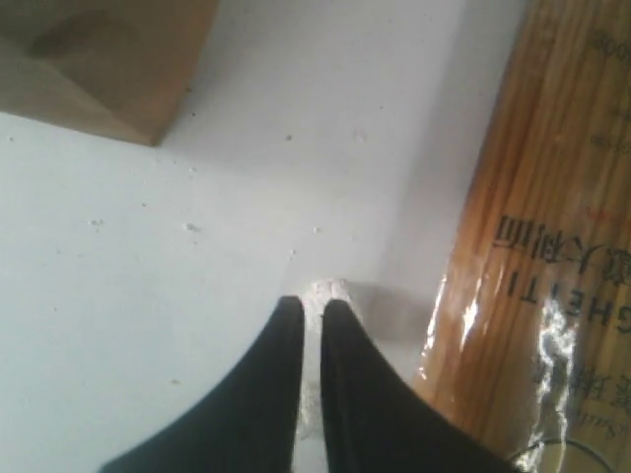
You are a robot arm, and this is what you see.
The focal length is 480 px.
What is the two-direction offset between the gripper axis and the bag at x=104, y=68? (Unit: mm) left: 53 millimeters, up: 65 millimeters
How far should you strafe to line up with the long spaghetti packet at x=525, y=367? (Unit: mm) right: 57 millimeters
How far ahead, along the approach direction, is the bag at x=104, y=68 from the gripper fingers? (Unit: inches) 1.0 inches
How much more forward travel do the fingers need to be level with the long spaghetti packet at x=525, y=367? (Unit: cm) 1.2 centimeters
